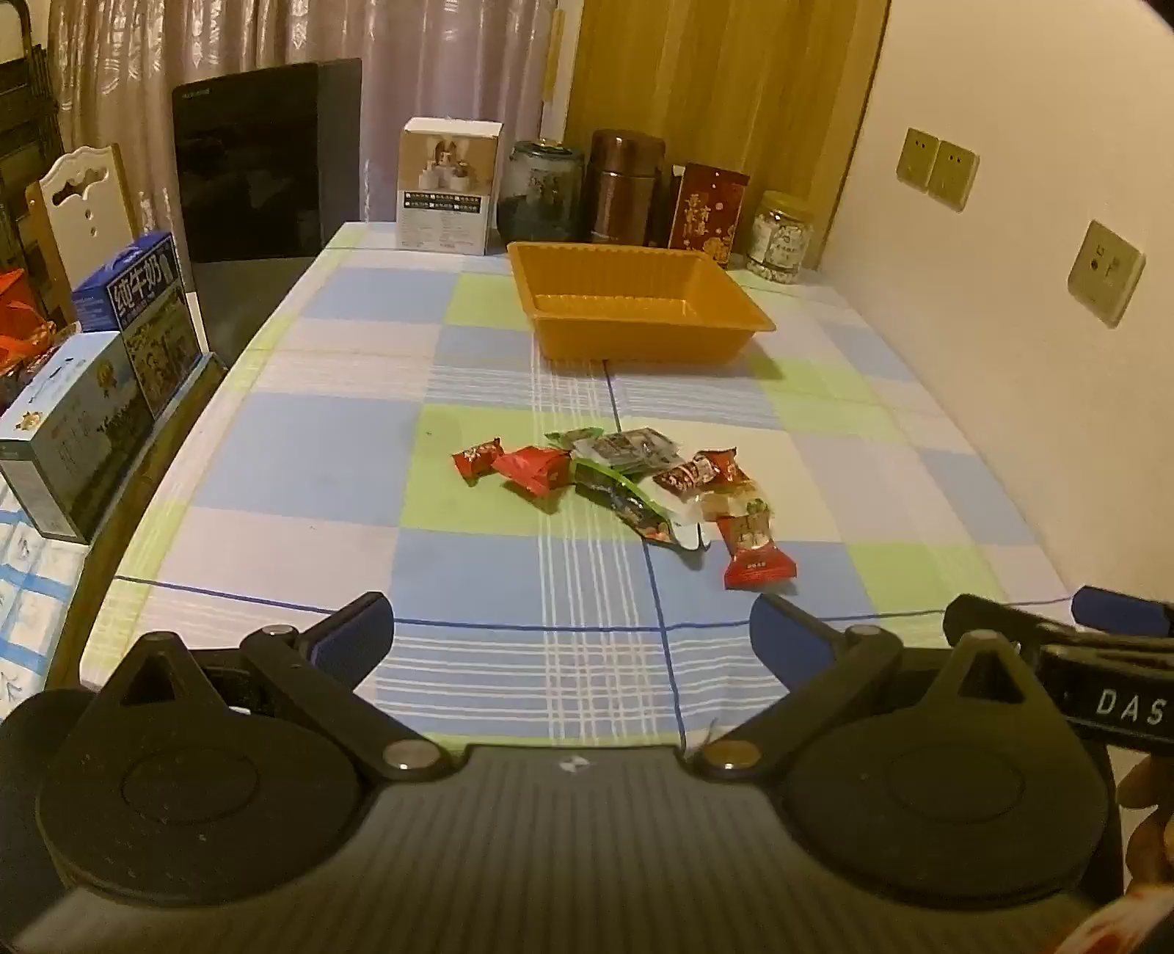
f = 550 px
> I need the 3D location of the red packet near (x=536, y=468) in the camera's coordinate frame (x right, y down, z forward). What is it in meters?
(-0.027, 0.003, 0.404)
